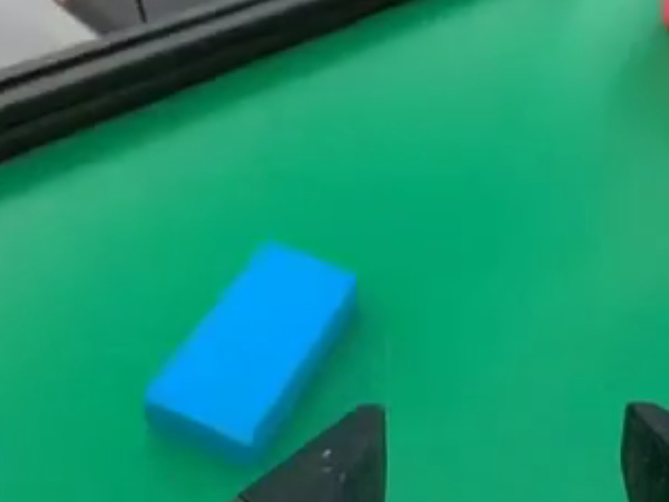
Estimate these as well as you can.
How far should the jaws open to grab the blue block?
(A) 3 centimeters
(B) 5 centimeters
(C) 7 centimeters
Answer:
(A) 3 centimeters
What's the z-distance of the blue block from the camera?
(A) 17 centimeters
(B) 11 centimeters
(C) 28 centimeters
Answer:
(A) 17 centimeters
